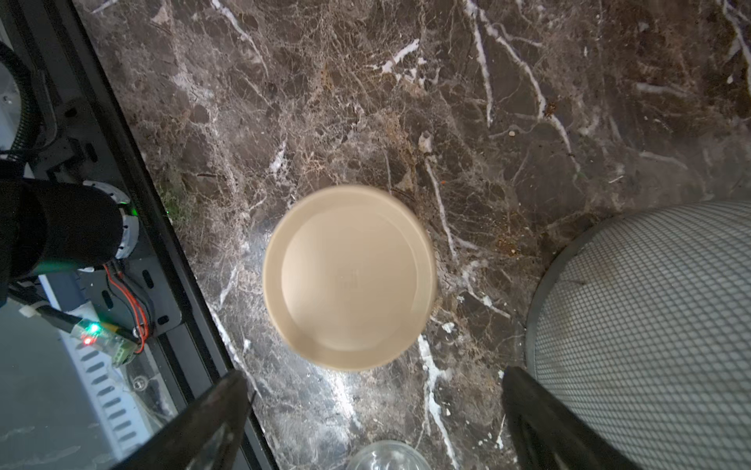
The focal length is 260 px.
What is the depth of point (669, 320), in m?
0.127
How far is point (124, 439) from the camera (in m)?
0.238
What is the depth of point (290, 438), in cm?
23.9
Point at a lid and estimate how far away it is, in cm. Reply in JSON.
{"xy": [349, 276], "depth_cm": 11.8}
